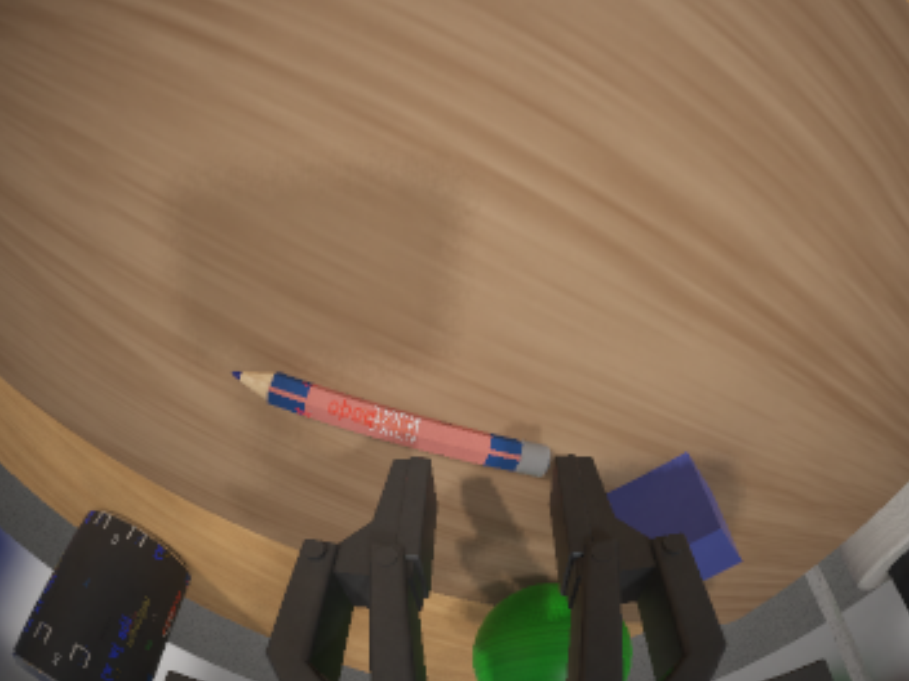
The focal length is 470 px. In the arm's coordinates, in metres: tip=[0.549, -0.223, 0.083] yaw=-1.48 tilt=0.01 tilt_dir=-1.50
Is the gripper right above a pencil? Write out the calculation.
Pencil: at (396, 424)
Spot straight below the gripper: (490, 409)
Offset right in the picture ≈ -0.027 m
Offset up in the picture ≈ 0.001 m
Picture right, in the arm's axes = (cos(yaw), sin(yaw)) = (cos(-1.48), sin(-1.48)) = (0.091, -0.996)
Picture up, in the arm's axes = (-sin(yaw), cos(yaw)) = (0.996, 0.091)
Move = offset right × picture right + offset up × picture up = -0.027 × (0.091, -0.996) + 0.001 × (0.996, 0.091) = (-0.001, 0.027) m
Target = tip + move = (0.549, -0.223) + (-0.001, 0.027) = (0.548, -0.196) m
Distance to move = √((-0.001)² + 0.027²) = 0.027 m
Lined up (within 0.02 m)? 0.027 ≥ 0.02, so no
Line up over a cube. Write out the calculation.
Cube: at (677, 509)
Spot straight below the gripper: (490, 409)
Offset right in the picture ≈ 0.060 m
Offset up in the picture ≈ -0.033 m
Picture right, in the arm's axes = (cos(yaw), sin(yaw)) = (cos(-1.48), sin(-1.48)) = (0.091, -0.996)
Picture up, in the arm's axes = (-sin(yaw), cos(yaw)) = (0.996, 0.091)
Move = offset right × picture right + offset up × picture up = 0.060 × (0.091, -0.996) + (-0.033) × (0.996, 0.091) = (-0.027, -0.063) m
Target = tip + move = (0.549, -0.223) + (-0.027, -0.063) = (0.522, -0.286) m
Distance to move = √((-0.027)² + (-0.063)²) = 0.069 m
Lined up before the move (within 0.02 m)? 0.069 ≥ 0.02, so no
